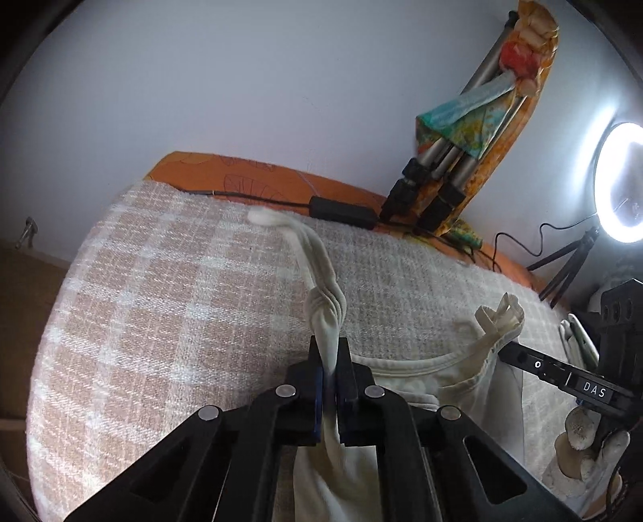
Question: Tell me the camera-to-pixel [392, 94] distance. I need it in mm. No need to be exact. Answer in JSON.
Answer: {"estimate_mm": 195}

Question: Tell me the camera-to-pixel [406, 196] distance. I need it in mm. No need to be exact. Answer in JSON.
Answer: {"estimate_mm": 238}

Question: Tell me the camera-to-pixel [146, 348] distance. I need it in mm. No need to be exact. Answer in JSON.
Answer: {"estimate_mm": 108}

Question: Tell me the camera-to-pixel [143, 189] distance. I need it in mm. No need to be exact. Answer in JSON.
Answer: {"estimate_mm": 167}

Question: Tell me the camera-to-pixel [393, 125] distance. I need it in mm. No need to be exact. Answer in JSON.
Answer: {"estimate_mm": 225}

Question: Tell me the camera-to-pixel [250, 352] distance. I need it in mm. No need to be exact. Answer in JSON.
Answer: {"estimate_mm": 131}

